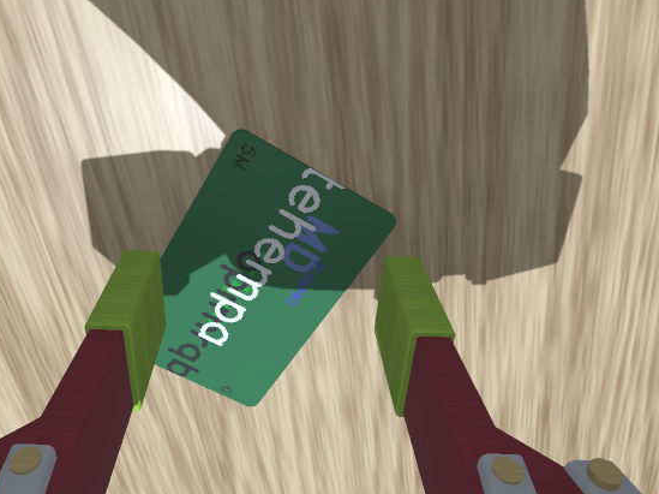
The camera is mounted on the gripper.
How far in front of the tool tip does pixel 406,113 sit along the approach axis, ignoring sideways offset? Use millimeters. 15 mm from the fingertips.
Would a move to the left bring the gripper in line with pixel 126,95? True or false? true
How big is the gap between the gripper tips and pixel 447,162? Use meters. Close to 0.06 m.
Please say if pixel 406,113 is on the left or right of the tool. For pixel 406,113, it's right.
